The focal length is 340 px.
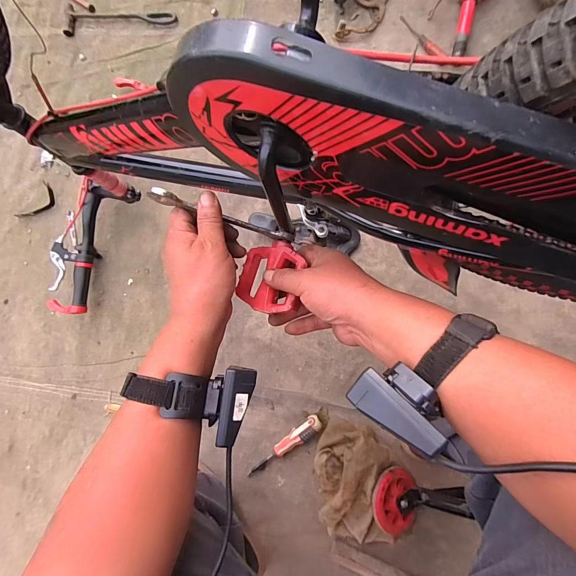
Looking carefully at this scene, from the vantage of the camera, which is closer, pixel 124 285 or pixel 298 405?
pixel 298 405

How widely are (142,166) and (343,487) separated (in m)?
0.633

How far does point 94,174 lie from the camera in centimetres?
63.0

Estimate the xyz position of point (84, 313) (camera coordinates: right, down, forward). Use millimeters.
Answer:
(-465, 60, 786)

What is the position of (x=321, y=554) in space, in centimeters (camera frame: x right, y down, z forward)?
(6.6, 52.0, 66.6)

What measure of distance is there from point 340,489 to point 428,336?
1.607 ft

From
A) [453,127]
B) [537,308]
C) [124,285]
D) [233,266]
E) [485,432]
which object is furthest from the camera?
[124,285]

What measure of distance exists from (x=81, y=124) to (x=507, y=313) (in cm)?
77.2

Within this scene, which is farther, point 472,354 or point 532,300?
point 532,300

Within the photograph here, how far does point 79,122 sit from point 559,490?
570mm

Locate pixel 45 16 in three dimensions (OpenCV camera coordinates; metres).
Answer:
(-0.592, -0.664, 0.842)

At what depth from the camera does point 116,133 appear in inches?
16.16

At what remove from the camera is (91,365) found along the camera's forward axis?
0.779 metres

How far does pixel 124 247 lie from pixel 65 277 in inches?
5.46

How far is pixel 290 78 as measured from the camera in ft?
0.634

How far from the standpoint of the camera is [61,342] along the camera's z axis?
79.6 centimetres

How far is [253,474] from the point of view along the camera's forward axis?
0.709m

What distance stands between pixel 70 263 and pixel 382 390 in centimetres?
75.8

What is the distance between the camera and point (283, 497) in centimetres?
69.8

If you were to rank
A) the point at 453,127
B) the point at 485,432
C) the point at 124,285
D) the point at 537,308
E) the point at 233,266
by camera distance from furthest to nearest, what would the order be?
the point at 124,285, the point at 537,308, the point at 233,266, the point at 485,432, the point at 453,127

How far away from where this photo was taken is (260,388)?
73.9cm

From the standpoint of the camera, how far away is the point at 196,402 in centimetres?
29.2

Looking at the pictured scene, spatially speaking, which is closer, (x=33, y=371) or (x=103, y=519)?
(x=103, y=519)
